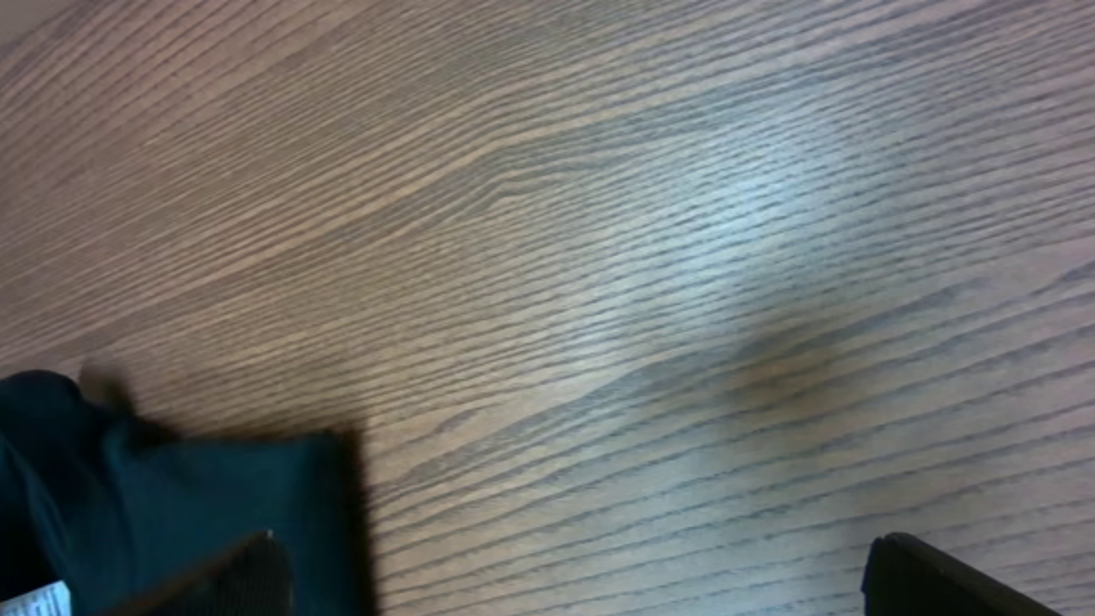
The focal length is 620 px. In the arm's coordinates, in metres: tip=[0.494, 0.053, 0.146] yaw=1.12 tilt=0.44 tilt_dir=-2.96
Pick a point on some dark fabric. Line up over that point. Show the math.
Dark fabric: at (108, 505)
Spot straight below the gripper: (681, 399)
Offset right in the image ≈ -0.306 m
Offset up in the image ≈ -0.076 m
Image right, in the arm's axes = (cos(yaw), sin(yaw)) = (cos(1.12), sin(1.12)) = (0.436, 0.900)
Image up, in the arm's axes = (-sin(yaw), cos(yaw)) = (-0.900, 0.436)
Move = offset right · image right + offset up · image up = -0.306 · (0.436, 0.900) + (-0.076) · (-0.900, 0.436) = (-0.065, -0.309) m
New position = tip + move = (0.494, 0.053) + (-0.065, -0.309) = (0.429, -0.256) m
Length of the move = √((-0.065)² + (-0.309)²) = 0.316 m
Already lined up (within 0.02 m)? 0.316 ≥ 0.02, so no
